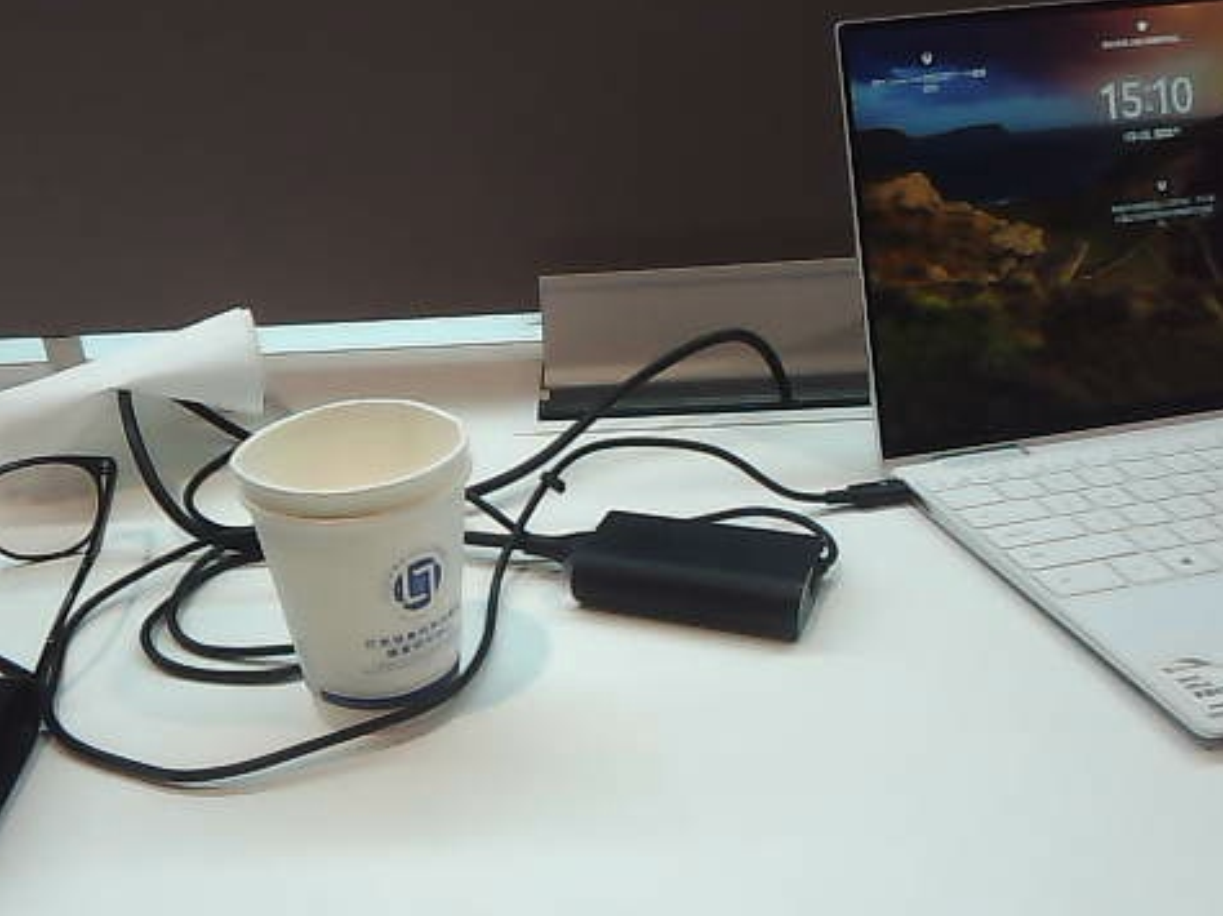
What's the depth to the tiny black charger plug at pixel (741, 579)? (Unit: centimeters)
43.1 cm
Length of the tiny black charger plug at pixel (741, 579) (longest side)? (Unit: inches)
3.7 in
